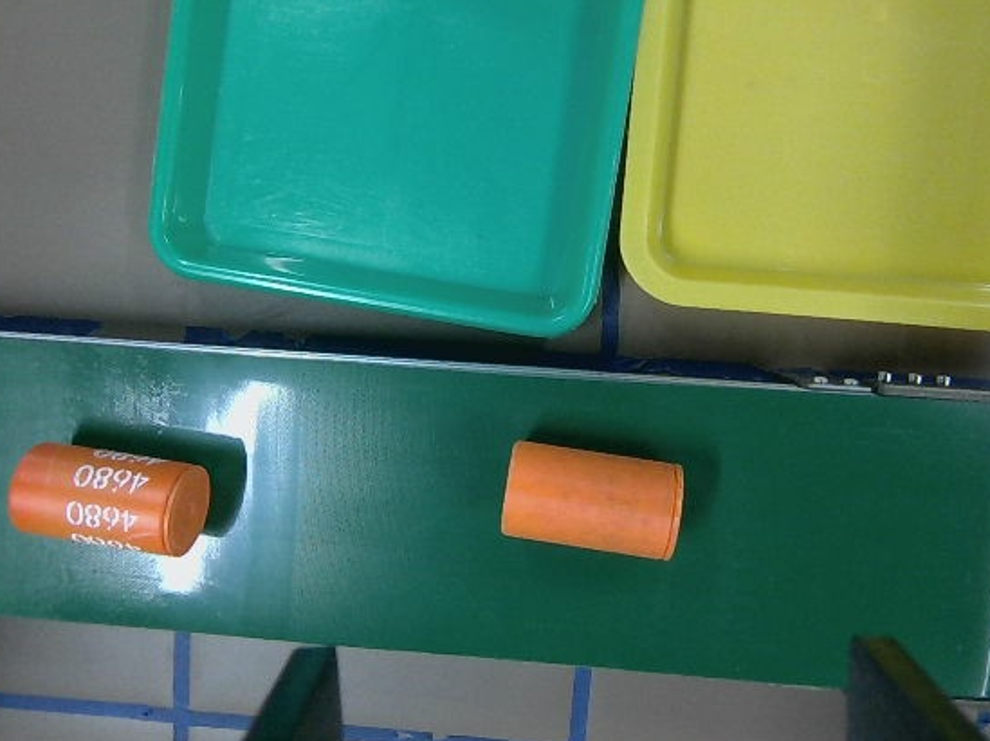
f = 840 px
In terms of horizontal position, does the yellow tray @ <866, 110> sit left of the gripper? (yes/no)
no
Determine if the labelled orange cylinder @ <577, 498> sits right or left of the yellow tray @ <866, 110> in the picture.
left
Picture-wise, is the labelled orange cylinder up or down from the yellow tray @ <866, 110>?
down
